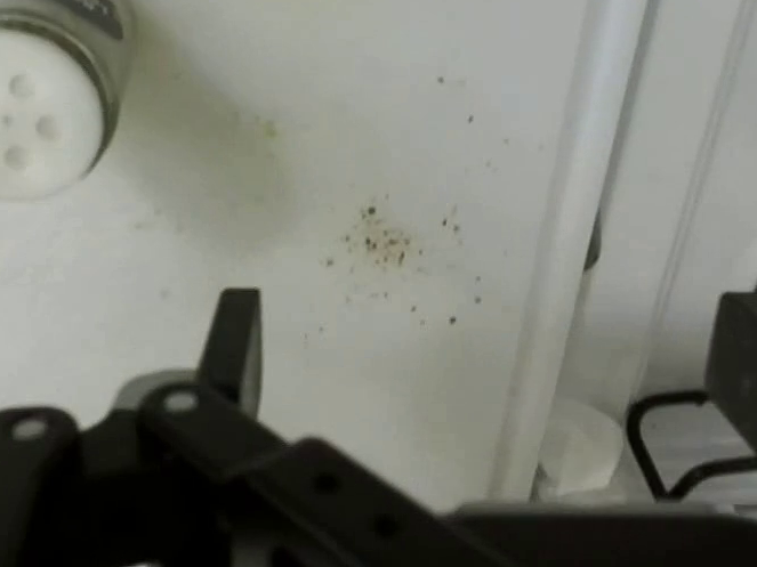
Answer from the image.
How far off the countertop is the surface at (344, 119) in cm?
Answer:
It's 0.0 centimeters up.
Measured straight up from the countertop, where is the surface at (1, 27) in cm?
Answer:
Its height is 8.7 centimeters.
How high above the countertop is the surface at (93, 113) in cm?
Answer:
Its height is 9.0 centimeters.
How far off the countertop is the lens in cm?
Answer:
The camera is at 26.8 centimeters.
